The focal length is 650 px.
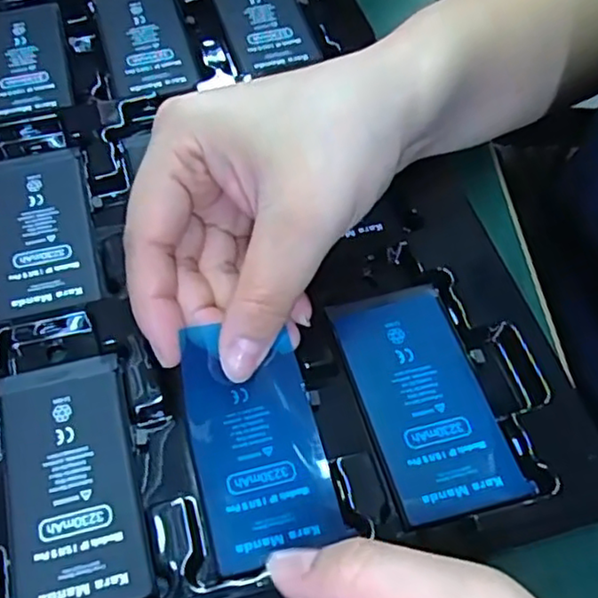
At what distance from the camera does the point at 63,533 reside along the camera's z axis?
20.5 centimetres

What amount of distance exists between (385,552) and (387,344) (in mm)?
90

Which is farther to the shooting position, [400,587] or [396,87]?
[396,87]

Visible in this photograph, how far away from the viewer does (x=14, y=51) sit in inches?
12.45

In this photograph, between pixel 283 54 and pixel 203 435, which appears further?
pixel 283 54

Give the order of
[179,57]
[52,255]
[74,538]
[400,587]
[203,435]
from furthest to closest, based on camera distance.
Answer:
1. [179,57]
2. [52,255]
3. [203,435]
4. [74,538]
5. [400,587]

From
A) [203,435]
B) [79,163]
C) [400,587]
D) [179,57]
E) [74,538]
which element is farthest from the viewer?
[179,57]

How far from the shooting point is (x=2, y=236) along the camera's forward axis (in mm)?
263

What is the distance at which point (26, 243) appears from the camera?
0.261 metres

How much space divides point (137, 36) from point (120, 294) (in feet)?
0.510

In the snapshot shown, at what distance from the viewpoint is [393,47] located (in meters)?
0.235

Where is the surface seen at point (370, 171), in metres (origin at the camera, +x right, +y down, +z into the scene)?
(0.022, -0.040, 0.208)

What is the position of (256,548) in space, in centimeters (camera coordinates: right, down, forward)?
(-1.4, 7.9, 20.8)

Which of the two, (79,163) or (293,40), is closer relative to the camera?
(79,163)

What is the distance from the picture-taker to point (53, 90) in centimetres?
30.6

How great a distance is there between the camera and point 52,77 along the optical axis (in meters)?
0.311

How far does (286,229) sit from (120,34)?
19.6 cm

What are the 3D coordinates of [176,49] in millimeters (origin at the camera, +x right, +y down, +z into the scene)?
(-63, -127, 324)

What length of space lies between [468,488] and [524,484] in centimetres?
1.8

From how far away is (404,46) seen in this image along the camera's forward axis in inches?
9.25

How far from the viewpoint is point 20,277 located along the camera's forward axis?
25.2 centimetres
